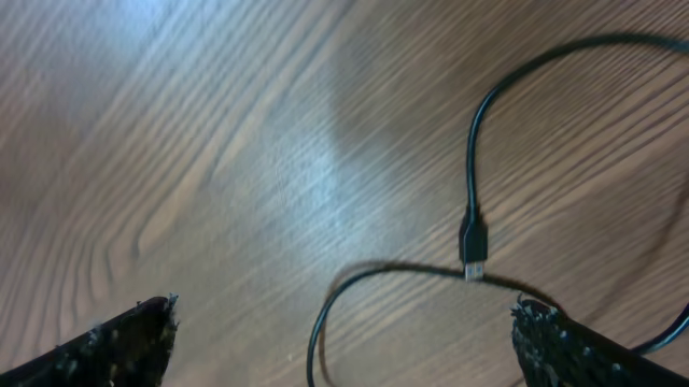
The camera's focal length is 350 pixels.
What's the distance between the gripper's fingertips and the small plug? No need to be exact.
~150mm
